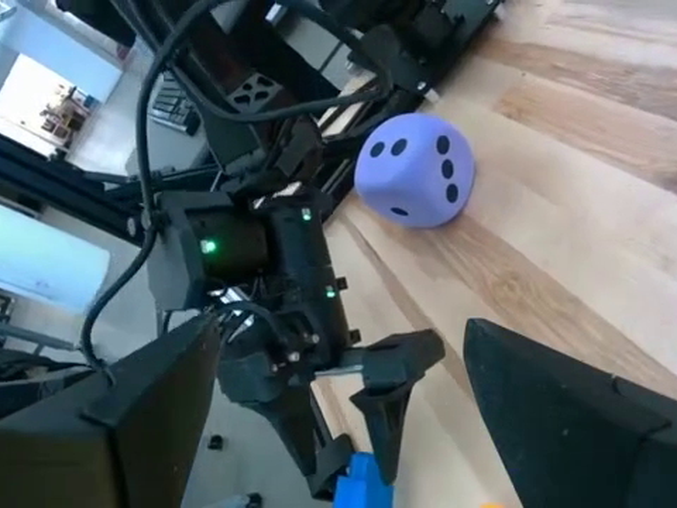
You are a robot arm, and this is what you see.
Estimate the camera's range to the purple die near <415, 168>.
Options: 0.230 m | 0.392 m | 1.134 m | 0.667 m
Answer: 0.392 m
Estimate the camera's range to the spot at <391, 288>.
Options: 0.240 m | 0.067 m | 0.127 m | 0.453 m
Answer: 0.453 m
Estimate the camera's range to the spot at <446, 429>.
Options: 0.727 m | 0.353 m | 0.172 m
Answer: 0.353 m
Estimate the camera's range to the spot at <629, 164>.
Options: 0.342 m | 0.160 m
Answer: 0.342 m
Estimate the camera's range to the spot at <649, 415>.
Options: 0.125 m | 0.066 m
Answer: 0.066 m
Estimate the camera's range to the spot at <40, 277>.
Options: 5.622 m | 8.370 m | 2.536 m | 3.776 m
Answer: 3.776 m
